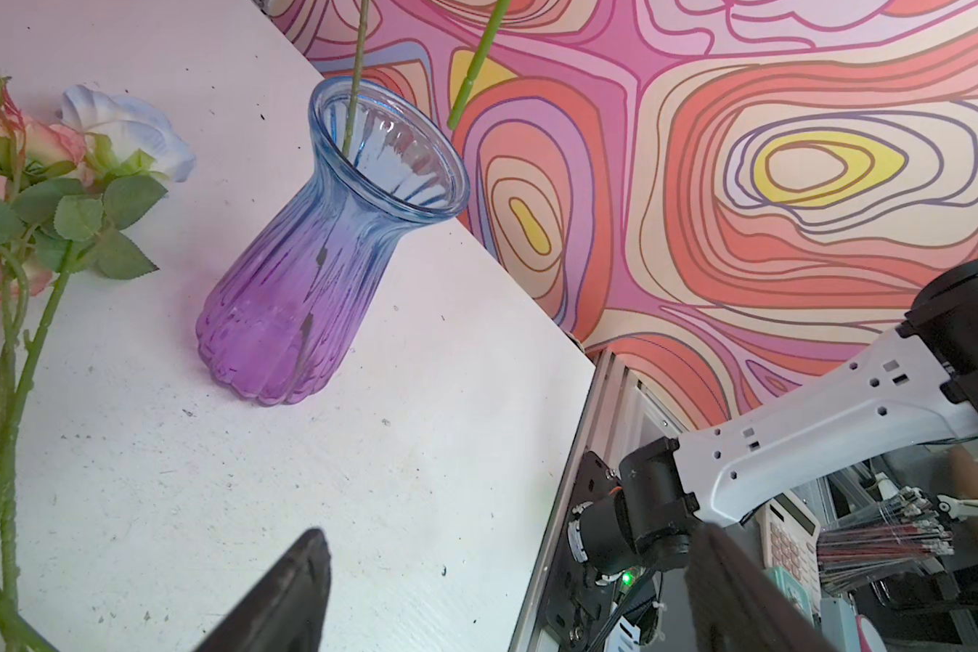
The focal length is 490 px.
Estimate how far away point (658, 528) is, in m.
0.398
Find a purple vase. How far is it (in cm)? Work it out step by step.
Position in the image: (291, 298)
Endpoints: (259, 402), (411, 104)
Size in pixels = √((411 − 259)² + (402 − 104)²) = 335 px
True size ≈ 22.7 cm
Distance from the camera = focal length × true size / size in pixels = 490 × 22.7 / 335 = 33.2 cm
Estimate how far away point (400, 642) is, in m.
0.341
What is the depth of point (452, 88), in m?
0.688
